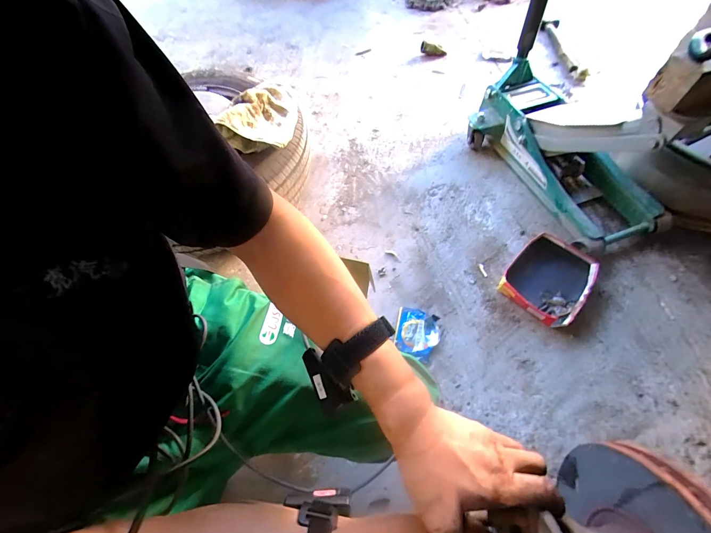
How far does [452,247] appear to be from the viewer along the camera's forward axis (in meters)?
0.841

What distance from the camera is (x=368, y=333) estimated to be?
10.99 inches

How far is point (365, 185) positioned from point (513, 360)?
616 mm

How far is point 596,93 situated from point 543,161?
0.600m

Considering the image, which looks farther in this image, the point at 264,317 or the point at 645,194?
the point at 645,194

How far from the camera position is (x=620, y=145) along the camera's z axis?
0.704m

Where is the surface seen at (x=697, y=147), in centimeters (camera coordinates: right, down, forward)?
(82.8, -28.8, 75.1)

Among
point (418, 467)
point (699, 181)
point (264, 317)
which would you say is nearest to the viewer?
point (418, 467)

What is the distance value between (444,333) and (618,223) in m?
0.603

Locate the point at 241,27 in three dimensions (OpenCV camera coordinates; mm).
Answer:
(-522, -1095, 1422)

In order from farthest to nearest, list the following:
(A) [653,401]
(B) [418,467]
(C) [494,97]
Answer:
(C) [494,97], (A) [653,401], (B) [418,467]

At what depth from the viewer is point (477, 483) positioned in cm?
24.5

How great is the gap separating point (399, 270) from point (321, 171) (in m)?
0.424

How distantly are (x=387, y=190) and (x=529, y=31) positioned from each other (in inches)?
22.23

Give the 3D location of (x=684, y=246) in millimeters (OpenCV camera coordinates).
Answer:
(874, -55, 827)

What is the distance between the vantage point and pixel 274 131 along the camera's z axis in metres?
0.748

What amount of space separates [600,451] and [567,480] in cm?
8.0

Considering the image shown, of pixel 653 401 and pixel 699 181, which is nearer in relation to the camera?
pixel 653 401

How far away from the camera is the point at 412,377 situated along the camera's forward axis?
0.287 metres

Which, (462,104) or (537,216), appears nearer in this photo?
(537,216)

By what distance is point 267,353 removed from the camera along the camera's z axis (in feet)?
1.357

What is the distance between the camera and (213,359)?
407 mm

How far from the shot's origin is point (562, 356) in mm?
689
